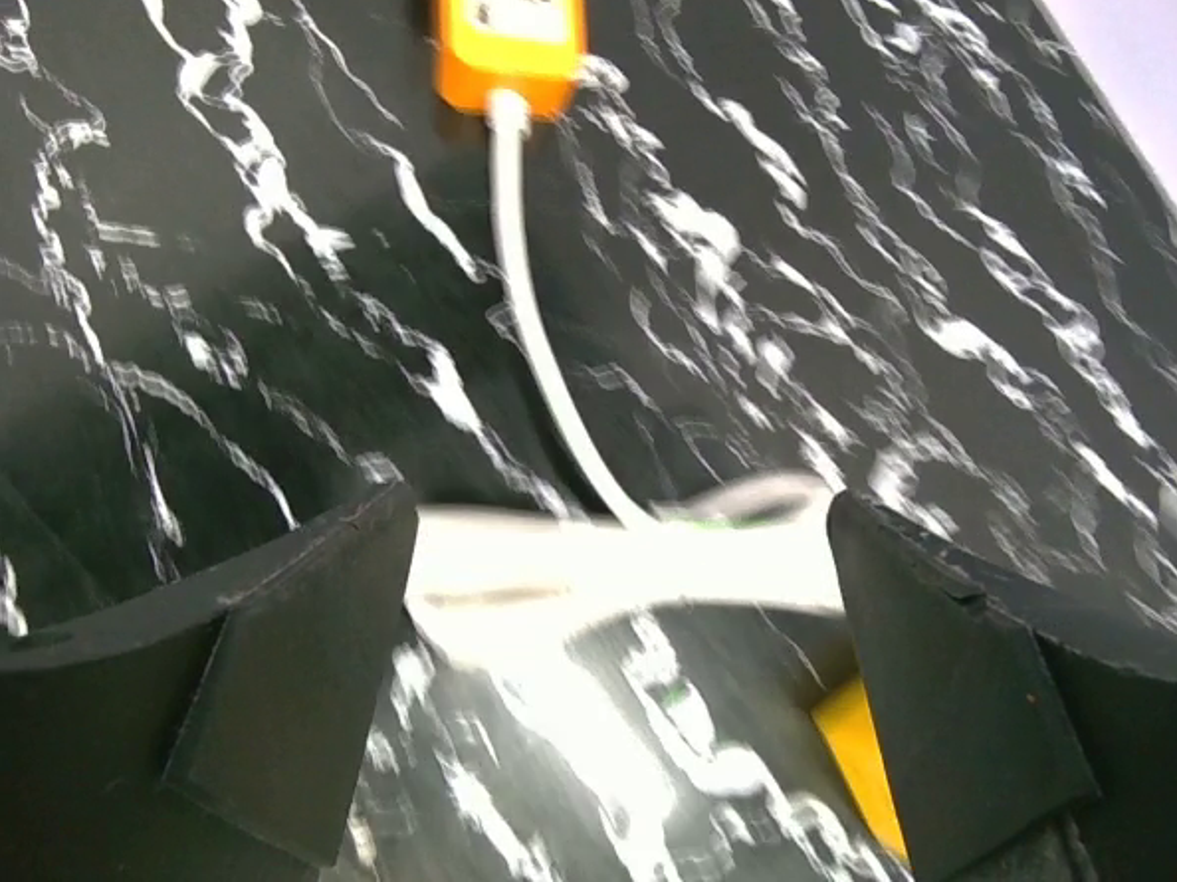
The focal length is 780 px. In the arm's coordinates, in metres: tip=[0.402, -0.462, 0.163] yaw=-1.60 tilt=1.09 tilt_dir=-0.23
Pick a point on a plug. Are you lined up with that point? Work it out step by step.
Plug: at (508, 20)
Spot straight below the gripper: (509, 530)
Offset right in the image ≈ -0.008 m
Offset up in the image ≈ 0.182 m
Image right, in the arm's axes = (cos(yaw), sin(yaw)) = (cos(-1.60), sin(-1.60)) = (-0.029, -1.000)
Image up, in the arm's axes = (-sin(yaw), cos(yaw)) = (1.000, -0.029)
Move = offset right · image right + offset up · image up = -0.008 · (-0.029, -1.000) + 0.182 · (1.000, -0.029) = (0.182, 0.003) m
Goal = tip + move = (0.402, -0.462) + (0.182, 0.003) = (0.584, -0.459) m
Length of the move = √(0.182² + 0.003²) = 0.182 m
Lined up (within 0.02 m)? 0.182 ≥ 0.02, so no
